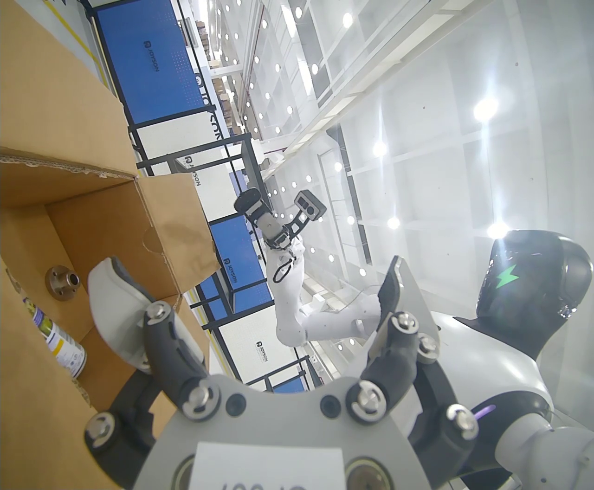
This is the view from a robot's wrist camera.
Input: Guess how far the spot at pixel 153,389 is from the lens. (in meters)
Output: 0.082 m
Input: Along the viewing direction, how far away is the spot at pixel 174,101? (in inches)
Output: 102.0 in
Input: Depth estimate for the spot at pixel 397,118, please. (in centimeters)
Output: 436.0 cm
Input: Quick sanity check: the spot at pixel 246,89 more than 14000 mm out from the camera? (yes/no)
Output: No
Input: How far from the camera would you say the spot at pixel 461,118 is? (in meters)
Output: 3.430 m
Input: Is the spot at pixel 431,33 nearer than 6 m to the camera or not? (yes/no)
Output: Yes
